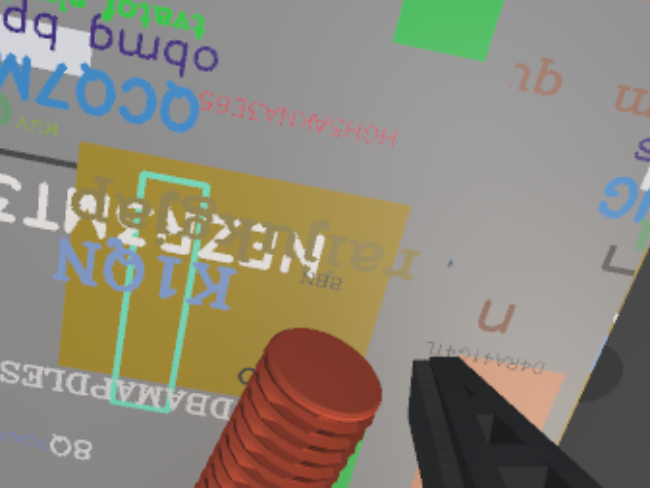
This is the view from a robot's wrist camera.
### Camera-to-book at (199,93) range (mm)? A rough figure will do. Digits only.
89

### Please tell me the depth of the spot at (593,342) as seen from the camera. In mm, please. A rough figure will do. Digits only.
109

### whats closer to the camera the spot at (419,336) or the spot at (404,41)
spot at (404,41)

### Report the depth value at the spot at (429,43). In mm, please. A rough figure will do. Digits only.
87

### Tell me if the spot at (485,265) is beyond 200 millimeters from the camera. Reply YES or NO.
NO

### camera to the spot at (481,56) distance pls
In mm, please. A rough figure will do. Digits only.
88

